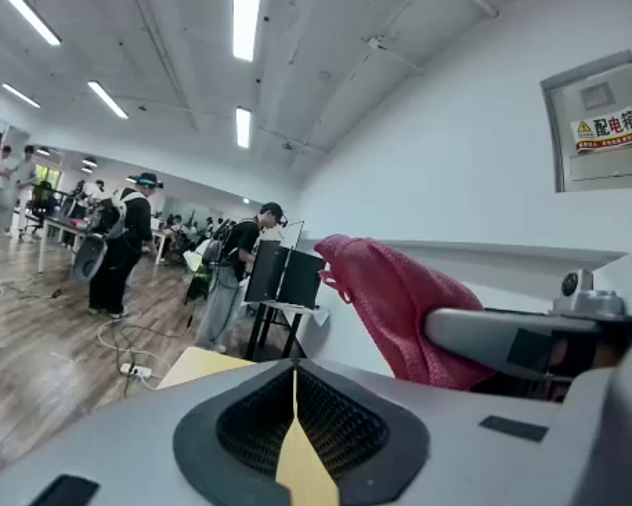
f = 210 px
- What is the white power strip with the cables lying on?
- The wood-look floor
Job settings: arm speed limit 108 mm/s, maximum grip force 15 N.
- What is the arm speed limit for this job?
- 108 mm/s
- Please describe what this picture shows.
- A wide-angle wrist or gripper camera view of a bright white room with a wood-look floor, where people wearing headgear and backpacks stand near tables and a reddish-pink cloth is held up at the right.
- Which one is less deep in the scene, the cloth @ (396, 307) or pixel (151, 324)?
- The cloth @ (396, 307).
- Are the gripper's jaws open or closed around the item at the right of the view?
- Closed on it
